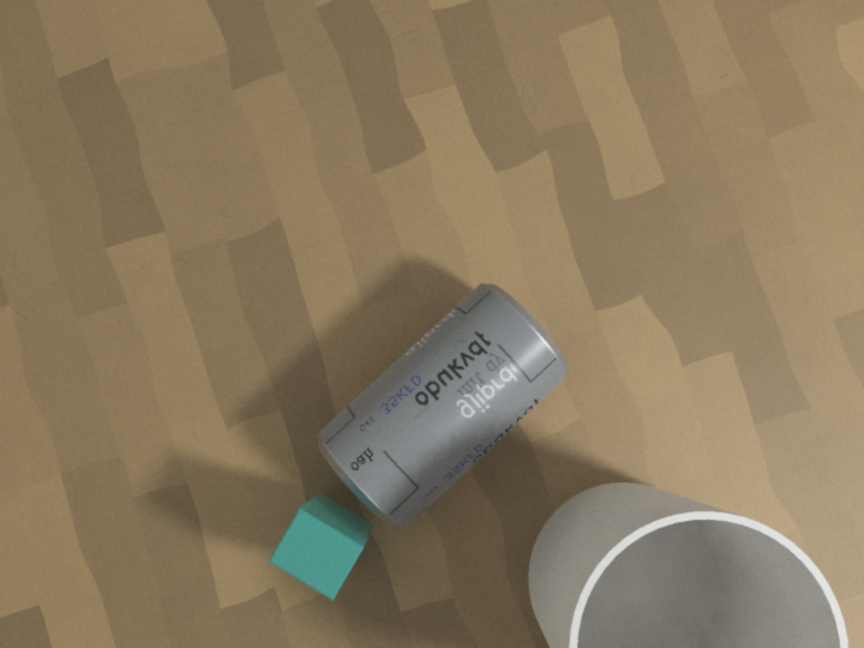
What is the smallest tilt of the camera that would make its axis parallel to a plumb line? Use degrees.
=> 5
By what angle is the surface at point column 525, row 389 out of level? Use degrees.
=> 42
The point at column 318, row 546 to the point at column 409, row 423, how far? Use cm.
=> 7.1
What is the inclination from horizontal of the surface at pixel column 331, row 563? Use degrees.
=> 0
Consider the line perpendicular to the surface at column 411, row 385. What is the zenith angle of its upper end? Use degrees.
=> 33
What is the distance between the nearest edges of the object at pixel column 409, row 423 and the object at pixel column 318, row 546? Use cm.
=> 1.1
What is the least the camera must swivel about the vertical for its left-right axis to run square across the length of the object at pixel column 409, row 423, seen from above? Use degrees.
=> 44
